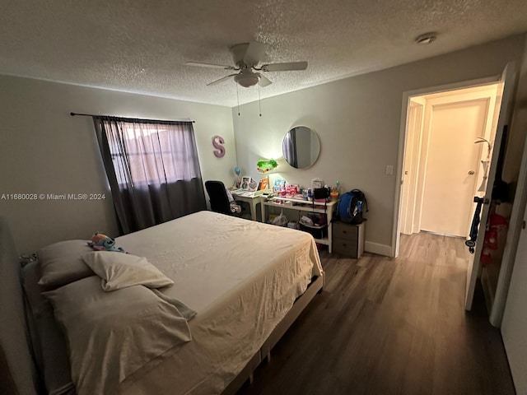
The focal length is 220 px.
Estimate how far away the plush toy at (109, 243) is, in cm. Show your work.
Endpoints: (88, 246), (123, 248)
Physical size ≈ 27.7 cm
Size in pixels = √((123 − 88)² + (248 − 246)²) = 35 px
Distance = focal length × physical size ÷ size in pixels = 220 × 27.7 ÷ 35 = 174.1 cm
